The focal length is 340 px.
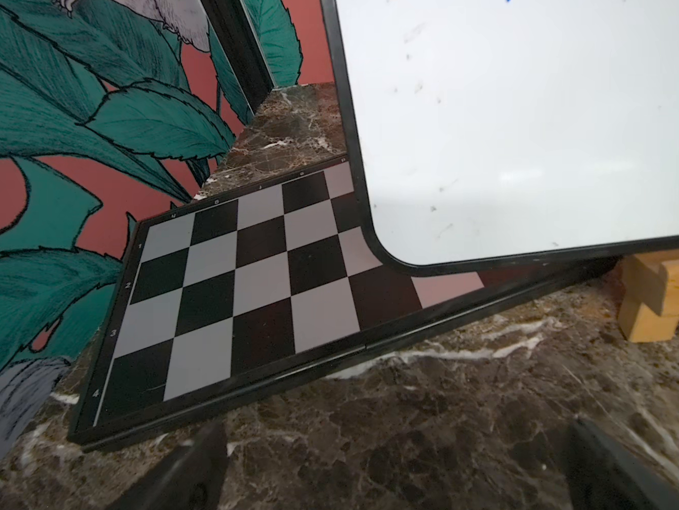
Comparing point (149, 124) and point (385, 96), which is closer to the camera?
point (385, 96)

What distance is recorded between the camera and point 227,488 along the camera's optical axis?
0.562ft

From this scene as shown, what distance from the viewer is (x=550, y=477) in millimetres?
132

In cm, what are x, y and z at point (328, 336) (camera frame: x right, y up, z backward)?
(-0.4, -3.6, -16.8)

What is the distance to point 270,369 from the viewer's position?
0.170 meters

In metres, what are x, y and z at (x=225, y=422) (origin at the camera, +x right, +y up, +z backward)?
(-0.057, -0.080, -0.191)

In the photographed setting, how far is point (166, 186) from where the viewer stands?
0.367m

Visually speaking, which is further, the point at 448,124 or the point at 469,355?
the point at 469,355

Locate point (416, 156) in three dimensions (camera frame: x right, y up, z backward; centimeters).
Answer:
(3.0, 3.5, -12.8)

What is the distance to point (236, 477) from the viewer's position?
173 mm

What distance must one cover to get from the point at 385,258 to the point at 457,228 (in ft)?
0.108

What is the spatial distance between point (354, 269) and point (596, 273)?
0.439ft

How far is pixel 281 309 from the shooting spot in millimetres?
186

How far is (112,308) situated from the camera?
223mm

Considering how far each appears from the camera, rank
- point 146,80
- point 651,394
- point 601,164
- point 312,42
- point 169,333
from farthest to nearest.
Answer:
point 312,42 > point 146,80 > point 169,333 > point 651,394 > point 601,164

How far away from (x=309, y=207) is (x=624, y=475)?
0.195 m

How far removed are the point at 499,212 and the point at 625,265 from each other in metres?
0.062

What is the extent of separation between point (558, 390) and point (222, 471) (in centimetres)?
14.0

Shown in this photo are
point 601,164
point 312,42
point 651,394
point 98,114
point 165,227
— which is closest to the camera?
point 601,164

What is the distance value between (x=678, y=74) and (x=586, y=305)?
108 mm

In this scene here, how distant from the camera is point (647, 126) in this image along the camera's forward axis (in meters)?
0.106

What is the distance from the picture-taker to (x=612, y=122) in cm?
10.9

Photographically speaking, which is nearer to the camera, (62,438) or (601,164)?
(601,164)
